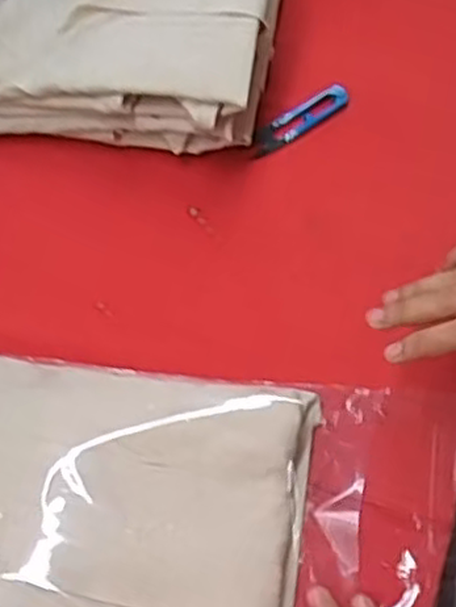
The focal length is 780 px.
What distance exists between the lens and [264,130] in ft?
2.152

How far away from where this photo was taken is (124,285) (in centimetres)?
61.1

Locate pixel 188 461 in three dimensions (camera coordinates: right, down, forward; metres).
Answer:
(-0.025, 0.105, 0.511)

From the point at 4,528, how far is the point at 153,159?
0.308 meters

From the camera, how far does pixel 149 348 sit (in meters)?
0.590

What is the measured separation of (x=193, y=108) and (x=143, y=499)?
28.9 cm

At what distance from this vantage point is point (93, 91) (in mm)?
605

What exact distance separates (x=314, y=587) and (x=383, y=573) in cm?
4.7

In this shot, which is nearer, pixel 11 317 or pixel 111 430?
pixel 111 430

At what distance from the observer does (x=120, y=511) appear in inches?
19.54

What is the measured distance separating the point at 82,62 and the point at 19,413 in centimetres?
27.2

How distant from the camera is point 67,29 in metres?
0.625

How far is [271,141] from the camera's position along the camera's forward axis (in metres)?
0.658

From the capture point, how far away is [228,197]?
2.080 ft

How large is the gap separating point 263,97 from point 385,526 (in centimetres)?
37.1

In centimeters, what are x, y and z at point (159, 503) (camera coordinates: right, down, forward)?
(-4.3, 12.9, 50.0)

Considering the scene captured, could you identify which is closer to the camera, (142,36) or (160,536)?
(160,536)

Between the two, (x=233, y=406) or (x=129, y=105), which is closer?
(x=233, y=406)

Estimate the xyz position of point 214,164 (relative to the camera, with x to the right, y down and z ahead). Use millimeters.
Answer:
(-10, -112, 640)

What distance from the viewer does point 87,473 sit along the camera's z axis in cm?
50.4

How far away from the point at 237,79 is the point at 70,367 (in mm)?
244
